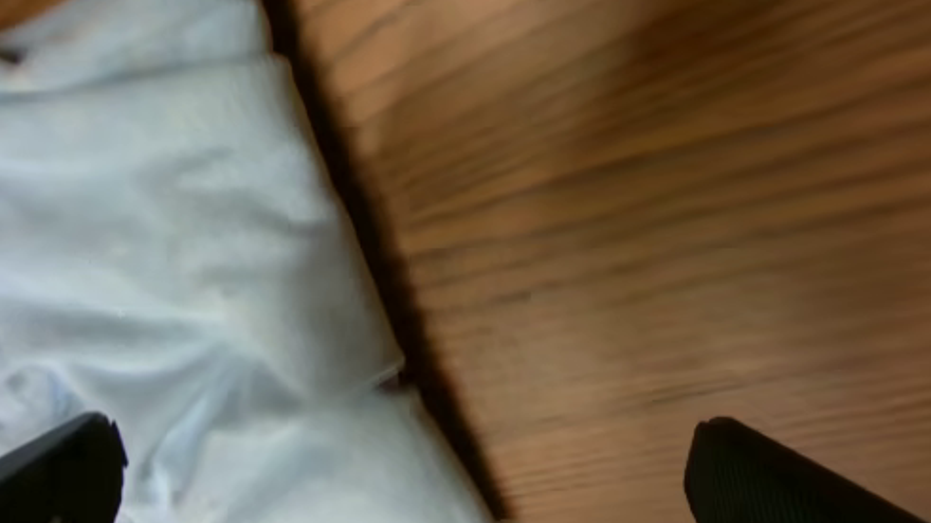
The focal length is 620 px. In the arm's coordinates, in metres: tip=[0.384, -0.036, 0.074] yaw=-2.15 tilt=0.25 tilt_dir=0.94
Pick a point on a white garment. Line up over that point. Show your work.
White garment: at (78, 247)
Going straight down, the gripper lands at: (478, 237)
Error right in the image ≈ -0.122 m
Error up in the image ≈ -0.014 m
Image right, in the arm's axes = (cos(yaw), sin(yaw)) = (cos(-2.15), sin(-2.15)) = (-0.547, -0.837)
Image up, in the arm's axes = (-sin(yaw), cos(yaw)) = (0.837, -0.547)
Move = error right · image right + error up · image up = -0.122 · (-0.547, -0.837) + (-0.014) · (0.837, -0.547) = (0.055, 0.110) m
New position = tip + move = (0.384, -0.036) + (0.055, 0.110) = (0.439, 0.074) m
Length of the move = √(0.055² + 0.110²) = 0.123 m
Lined up to begin with (within 0.02 m)? 0.123 ≥ 0.02, so no
